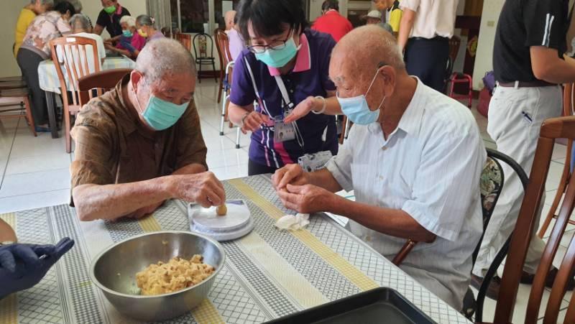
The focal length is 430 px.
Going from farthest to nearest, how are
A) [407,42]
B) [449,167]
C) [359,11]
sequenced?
1. [359,11]
2. [407,42]
3. [449,167]

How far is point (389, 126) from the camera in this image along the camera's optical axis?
142 centimetres

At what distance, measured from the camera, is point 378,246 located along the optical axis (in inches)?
56.4

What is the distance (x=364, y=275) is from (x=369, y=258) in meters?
0.08

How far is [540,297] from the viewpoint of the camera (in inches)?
44.6

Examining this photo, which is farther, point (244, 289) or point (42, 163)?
point (42, 163)

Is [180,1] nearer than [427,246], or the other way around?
[427,246]

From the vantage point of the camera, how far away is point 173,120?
4.97 ft

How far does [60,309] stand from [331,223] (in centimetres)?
75

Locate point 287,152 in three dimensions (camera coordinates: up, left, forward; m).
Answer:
(0.04, 0.00, 1.98)

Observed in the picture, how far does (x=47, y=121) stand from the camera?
17.0ft

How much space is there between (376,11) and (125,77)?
18.3 feet

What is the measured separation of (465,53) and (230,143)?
18.6 ft

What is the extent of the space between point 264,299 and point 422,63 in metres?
3.02

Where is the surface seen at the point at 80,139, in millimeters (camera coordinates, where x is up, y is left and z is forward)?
(71, 661, 1362)

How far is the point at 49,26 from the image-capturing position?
473cm

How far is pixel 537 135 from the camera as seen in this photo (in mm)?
2080

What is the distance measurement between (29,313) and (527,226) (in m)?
1.24

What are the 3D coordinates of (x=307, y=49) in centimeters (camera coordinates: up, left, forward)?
(49, -9, 186)

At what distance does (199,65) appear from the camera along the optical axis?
9.26 meters

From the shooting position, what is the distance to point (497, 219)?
2174 millimetres

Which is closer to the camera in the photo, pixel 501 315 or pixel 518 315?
pixel 501 315

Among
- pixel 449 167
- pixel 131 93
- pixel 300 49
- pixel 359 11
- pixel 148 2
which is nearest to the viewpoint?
pixel 449 167
